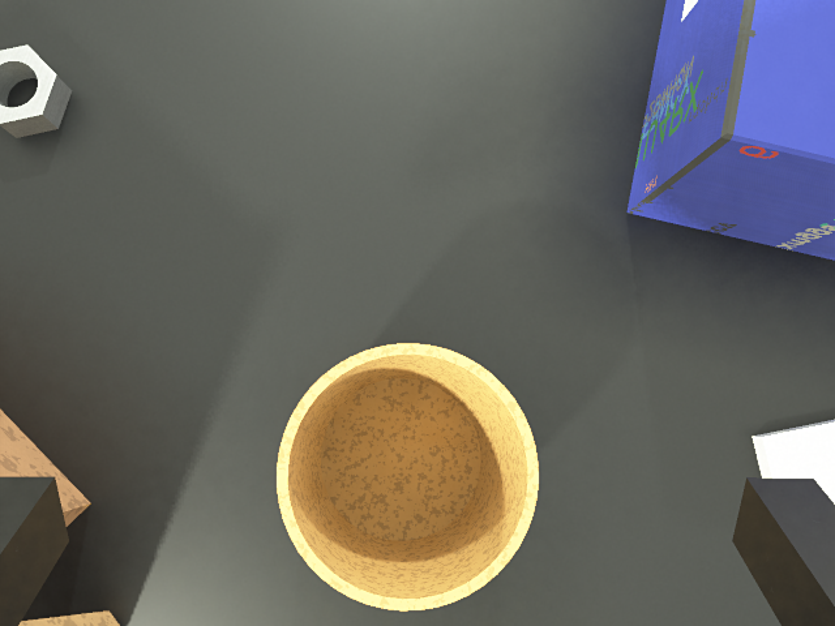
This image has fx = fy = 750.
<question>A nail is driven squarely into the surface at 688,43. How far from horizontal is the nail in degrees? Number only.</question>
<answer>0</answer>
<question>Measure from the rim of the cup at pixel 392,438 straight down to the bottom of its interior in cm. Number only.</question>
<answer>4.9</answer>
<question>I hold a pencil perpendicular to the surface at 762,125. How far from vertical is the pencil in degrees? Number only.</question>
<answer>0</answer>
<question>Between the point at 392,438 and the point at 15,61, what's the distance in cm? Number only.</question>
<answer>13.7</answer>
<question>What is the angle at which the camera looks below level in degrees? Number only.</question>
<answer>82</answer>
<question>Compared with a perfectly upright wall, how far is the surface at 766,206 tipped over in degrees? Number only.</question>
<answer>0</answer>
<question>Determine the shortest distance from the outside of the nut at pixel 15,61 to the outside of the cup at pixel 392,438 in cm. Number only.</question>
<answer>10.2</answer>
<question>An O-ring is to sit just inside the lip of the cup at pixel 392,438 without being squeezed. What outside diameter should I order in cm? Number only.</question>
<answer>4.6</answer>
